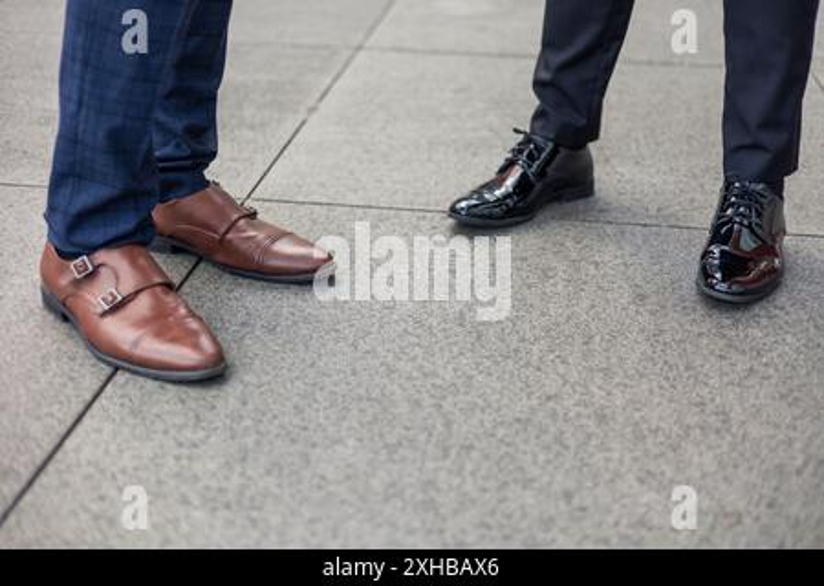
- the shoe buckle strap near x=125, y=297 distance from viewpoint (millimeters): 1885
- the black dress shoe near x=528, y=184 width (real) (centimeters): 12.4
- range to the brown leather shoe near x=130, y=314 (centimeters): 187.6
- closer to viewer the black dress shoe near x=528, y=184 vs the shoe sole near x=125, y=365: shoe sole
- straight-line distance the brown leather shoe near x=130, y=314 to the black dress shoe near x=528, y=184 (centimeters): 68.6
